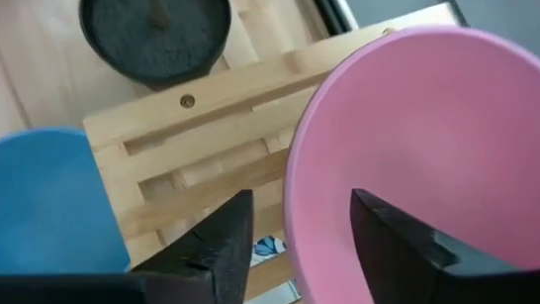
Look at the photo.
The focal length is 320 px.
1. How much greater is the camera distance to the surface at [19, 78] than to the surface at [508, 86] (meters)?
Looks like 0.195 m.
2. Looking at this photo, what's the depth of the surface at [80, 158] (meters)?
Close to 0.301 m.
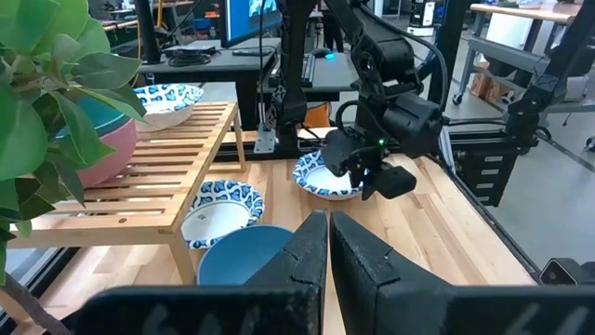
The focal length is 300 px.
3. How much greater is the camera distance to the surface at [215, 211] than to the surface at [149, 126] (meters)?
Looks like 0.091 m.
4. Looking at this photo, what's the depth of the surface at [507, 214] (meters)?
Close to 1.779 m.
